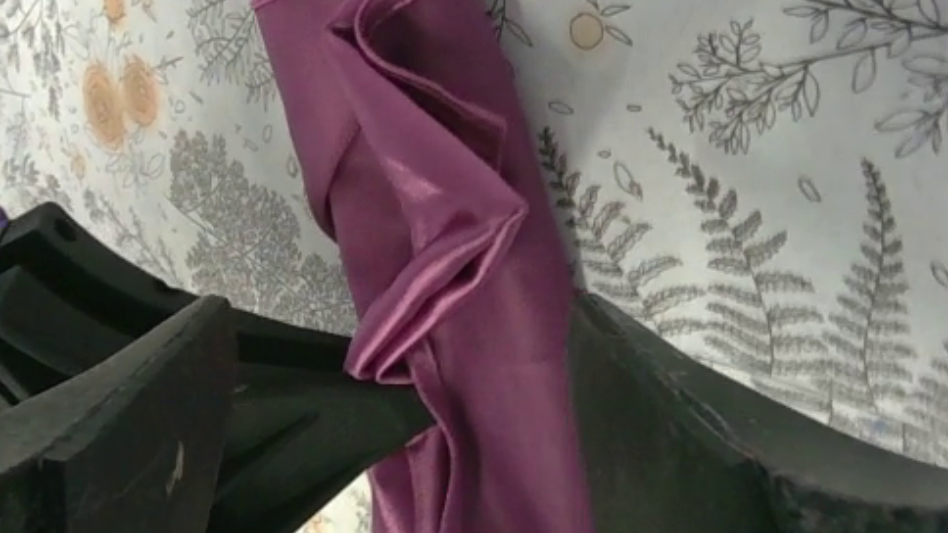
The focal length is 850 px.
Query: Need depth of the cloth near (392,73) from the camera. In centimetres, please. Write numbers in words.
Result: Eighteen centimetres.
